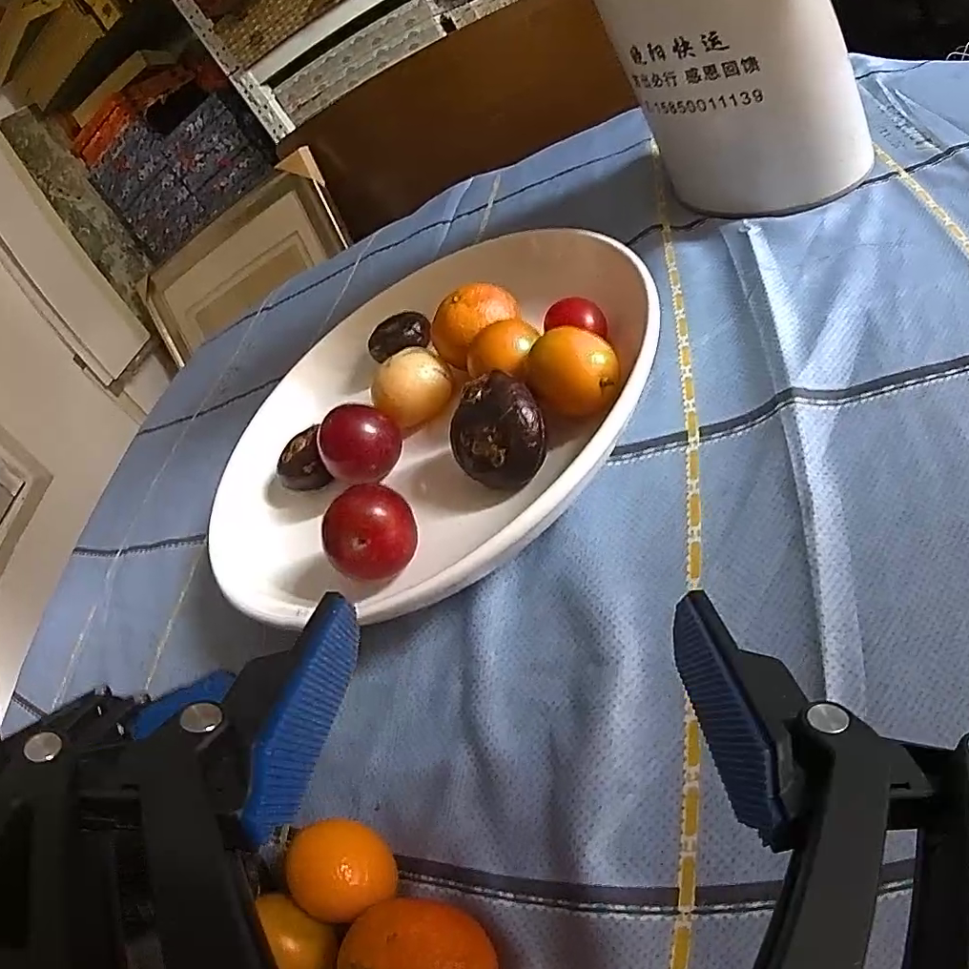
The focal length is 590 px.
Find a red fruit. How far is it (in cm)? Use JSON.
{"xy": [368, 526], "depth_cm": 21.6}
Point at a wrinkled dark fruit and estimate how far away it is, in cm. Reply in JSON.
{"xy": [495, 423], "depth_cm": 22.6}
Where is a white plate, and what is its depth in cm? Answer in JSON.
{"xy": [273, 569], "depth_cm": 26.7}
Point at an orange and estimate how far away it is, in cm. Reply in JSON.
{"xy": [341, 867], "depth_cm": 13.7}
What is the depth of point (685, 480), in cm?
21.2
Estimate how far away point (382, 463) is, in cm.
27.4
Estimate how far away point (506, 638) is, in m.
0.201
